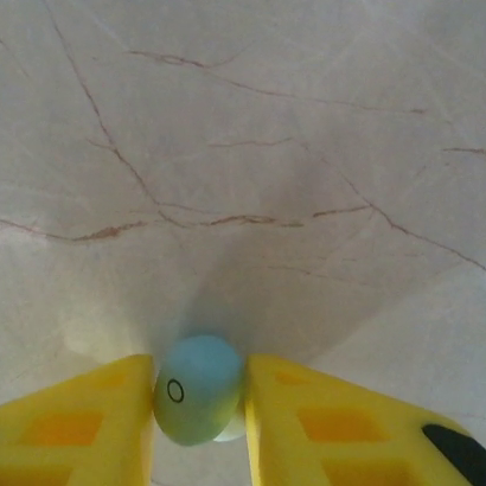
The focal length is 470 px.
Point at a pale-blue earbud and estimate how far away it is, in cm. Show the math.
Location: (197, 385)
Opposite edges: (199, 334), (199, 443)
Size in the image = 443 - 334 = 109 px
True size ≈ 1.9 cm
Distance = focal length * true size / size in the image = 470 * 1.9 / 109 = 8.2 cm
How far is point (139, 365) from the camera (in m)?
0.08
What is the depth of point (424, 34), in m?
0.07
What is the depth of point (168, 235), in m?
0.08
